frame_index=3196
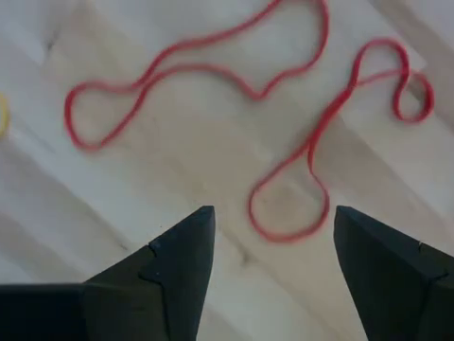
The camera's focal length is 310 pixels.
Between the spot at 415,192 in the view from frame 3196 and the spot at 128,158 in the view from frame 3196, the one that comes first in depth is the spot at 415,192 in the view from frame 3196.
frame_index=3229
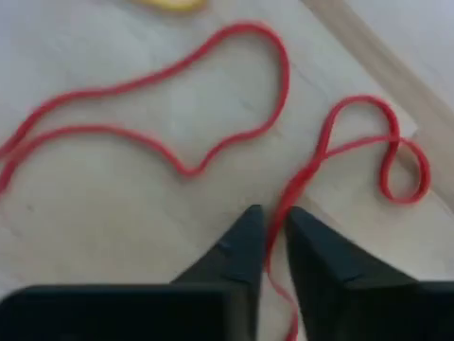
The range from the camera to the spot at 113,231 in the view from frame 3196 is 19 centimeters.
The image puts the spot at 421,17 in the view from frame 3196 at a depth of 13 centimeters.
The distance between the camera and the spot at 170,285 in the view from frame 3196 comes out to 6 centimeters.
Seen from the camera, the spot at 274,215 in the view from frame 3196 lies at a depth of 17 centimeters.
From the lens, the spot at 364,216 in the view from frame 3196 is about 9 centimeters away.
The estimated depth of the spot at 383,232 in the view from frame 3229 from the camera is 8 centimeters.
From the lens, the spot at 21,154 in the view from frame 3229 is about 8 centimeters away.
